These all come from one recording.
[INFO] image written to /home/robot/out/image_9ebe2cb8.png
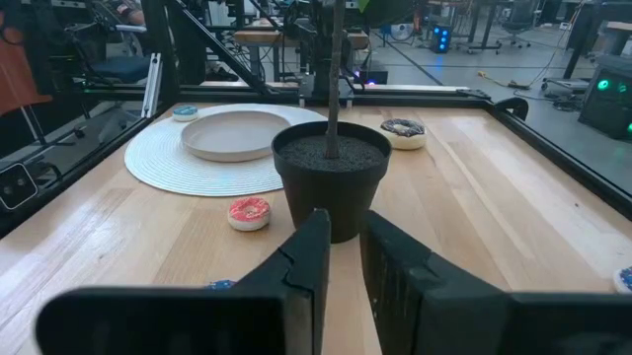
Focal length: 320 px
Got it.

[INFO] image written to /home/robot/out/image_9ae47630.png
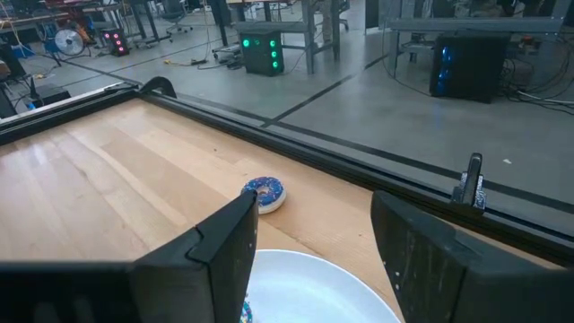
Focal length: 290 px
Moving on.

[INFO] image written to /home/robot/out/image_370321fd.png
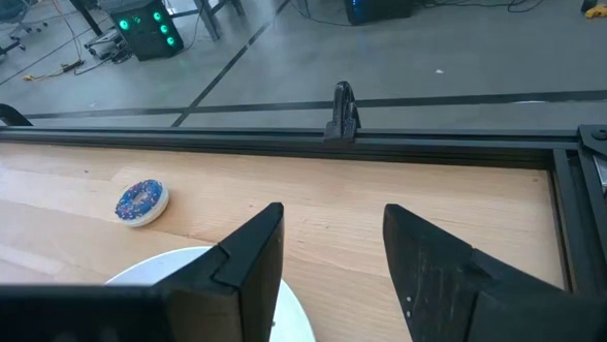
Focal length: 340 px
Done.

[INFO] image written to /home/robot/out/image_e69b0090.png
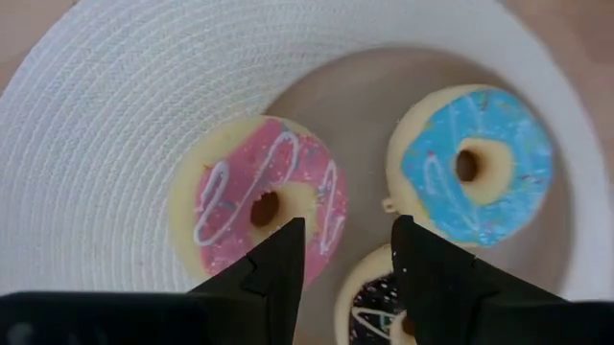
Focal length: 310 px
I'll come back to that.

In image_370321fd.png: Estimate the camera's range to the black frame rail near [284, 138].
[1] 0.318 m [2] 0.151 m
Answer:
[1] 0.318 m
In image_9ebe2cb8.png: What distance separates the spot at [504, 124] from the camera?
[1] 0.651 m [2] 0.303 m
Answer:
[1] 0.651 m
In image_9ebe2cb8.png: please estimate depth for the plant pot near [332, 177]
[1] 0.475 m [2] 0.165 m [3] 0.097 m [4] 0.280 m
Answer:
[4] 0.280 m
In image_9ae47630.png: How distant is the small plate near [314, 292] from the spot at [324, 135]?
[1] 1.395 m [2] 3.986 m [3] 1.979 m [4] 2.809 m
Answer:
[3] 1.979 m
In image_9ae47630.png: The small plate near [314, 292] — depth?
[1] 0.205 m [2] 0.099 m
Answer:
[1] 0.205 m
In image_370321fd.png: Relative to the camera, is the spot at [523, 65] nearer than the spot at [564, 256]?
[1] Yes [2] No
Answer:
[2] No
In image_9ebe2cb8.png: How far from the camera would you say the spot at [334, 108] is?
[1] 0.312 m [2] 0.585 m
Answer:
[1] 0.312 m
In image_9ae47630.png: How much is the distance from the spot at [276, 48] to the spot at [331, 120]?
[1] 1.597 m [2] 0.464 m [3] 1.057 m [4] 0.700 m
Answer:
[1] 1.597 m
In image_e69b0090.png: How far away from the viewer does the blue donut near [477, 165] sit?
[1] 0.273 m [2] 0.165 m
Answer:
[2] 0.165 m
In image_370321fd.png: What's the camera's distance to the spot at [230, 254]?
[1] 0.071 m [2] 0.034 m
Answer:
[1] 0.071 m
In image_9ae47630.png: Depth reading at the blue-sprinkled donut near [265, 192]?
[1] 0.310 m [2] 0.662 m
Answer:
[1] 0.310 m
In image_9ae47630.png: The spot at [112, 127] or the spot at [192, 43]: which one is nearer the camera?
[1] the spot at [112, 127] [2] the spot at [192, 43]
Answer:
[1] the spot at [112, 127]
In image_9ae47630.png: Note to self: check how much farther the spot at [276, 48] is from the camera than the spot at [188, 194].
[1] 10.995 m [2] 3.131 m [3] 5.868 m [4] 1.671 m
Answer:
[2] 3.131 m
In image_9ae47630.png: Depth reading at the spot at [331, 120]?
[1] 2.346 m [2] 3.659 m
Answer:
[1] 2.346 m
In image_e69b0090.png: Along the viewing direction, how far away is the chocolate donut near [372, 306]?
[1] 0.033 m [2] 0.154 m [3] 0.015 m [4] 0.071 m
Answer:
[2] 0.154 m
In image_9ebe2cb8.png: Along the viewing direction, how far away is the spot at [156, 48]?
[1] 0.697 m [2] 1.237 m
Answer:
[1] 0.697 m
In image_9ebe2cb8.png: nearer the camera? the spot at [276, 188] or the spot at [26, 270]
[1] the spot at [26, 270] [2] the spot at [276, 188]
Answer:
[1] the spot at [26, 270]
